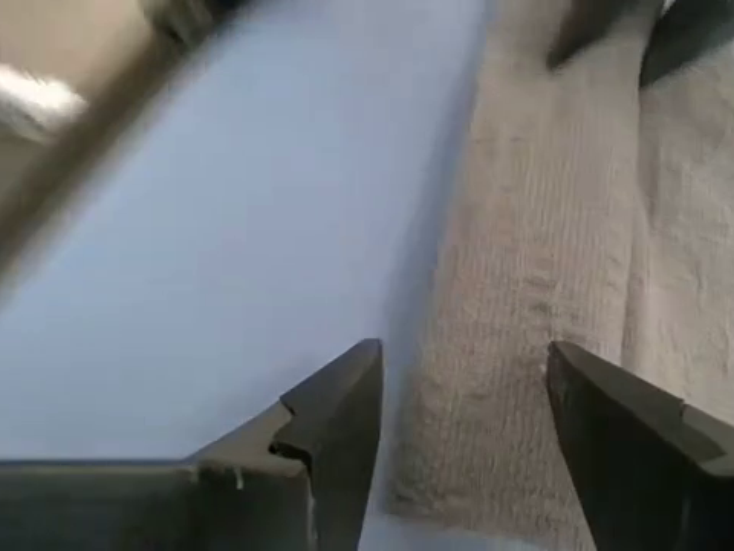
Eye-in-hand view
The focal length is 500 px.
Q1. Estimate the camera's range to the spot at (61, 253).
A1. 12.3 cm.

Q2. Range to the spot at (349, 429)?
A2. 7.5 cm.

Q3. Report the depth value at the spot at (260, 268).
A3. 13.3 cm.

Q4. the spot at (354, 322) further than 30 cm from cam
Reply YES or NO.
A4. NO.

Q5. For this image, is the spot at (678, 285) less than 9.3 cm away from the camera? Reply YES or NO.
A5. NO.

